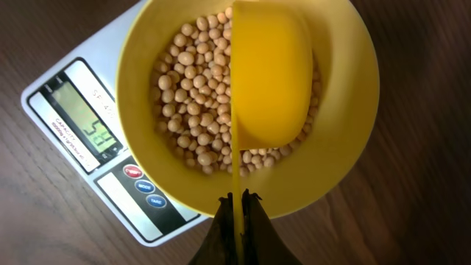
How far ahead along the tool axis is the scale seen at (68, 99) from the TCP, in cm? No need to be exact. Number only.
9

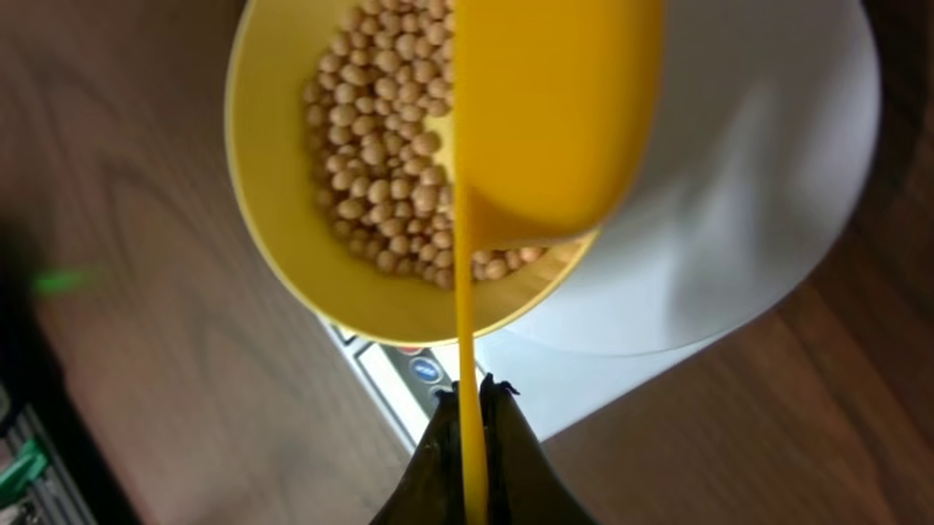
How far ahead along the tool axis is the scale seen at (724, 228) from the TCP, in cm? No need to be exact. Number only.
5

